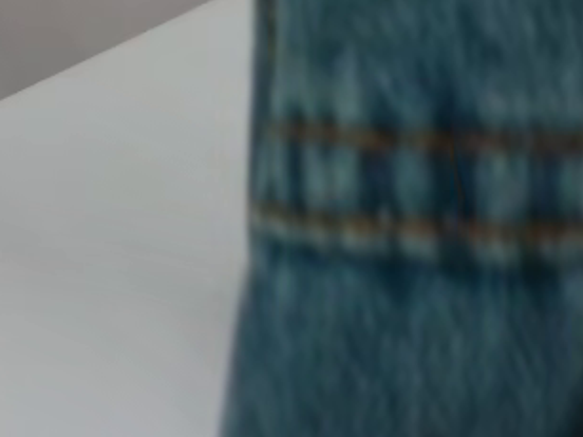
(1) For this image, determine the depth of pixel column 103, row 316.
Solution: Maybe 46.0 cm.
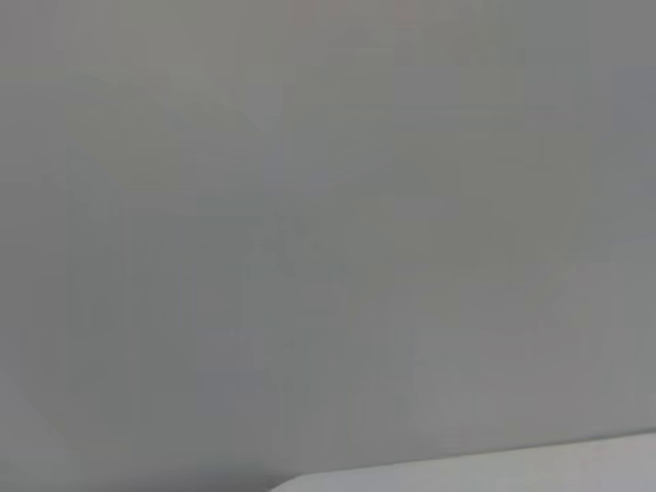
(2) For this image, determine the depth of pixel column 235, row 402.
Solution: Maybe 44.9 cm.
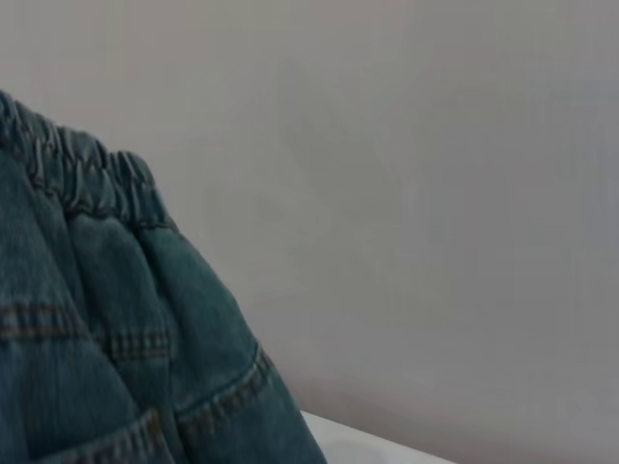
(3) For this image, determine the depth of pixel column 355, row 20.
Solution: Maybe 32.1 cm.
